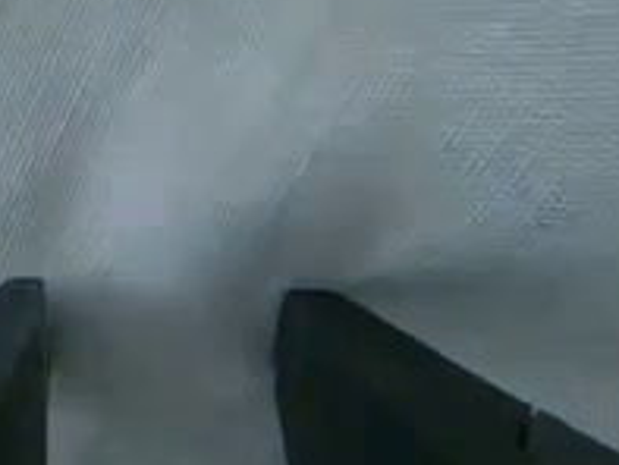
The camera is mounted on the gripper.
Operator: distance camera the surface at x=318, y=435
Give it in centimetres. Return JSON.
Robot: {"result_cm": 9.6}
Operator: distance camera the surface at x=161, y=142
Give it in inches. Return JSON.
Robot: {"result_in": 3.9}
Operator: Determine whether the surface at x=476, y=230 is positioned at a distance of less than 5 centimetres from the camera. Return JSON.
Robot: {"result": false}
